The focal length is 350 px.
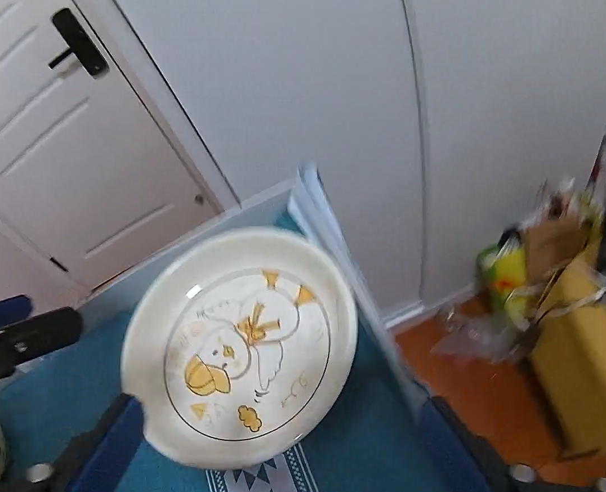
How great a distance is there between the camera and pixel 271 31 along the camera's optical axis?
13.98 inches

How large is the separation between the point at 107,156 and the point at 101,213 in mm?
290

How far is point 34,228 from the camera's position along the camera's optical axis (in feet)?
4.073

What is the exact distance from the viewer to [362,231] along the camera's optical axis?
69.5cm

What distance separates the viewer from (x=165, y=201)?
1.464 m

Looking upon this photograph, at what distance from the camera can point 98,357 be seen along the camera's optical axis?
30.9cm

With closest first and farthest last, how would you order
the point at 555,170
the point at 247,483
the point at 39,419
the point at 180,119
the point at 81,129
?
the point at 247,483
the point at 39,419
the point at 180,119
the point at 555,170
the point at 81,129

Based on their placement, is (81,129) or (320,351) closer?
(320,351)

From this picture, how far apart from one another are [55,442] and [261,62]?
50.2cm

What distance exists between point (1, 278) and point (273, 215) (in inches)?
57.01

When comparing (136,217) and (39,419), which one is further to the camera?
(136,217)

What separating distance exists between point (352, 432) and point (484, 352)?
908 millimetres

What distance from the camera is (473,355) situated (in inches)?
37.31

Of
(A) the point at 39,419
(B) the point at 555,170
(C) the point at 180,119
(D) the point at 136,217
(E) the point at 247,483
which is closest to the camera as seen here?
(E) the point at 247,483

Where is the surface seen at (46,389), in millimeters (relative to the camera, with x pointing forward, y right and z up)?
(303, -305, -159)

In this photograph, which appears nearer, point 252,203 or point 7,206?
point 252,203

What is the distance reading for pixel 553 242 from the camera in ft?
2.514

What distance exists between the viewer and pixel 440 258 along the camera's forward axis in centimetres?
84.8

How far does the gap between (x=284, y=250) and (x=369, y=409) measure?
148mm

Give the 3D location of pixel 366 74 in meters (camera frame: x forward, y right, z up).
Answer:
(0.437, 0.090, 0.241)

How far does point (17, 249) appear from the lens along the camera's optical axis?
1223 mm

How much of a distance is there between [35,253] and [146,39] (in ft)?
4.943

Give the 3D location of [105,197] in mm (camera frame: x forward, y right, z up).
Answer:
(1324, -842, 239)
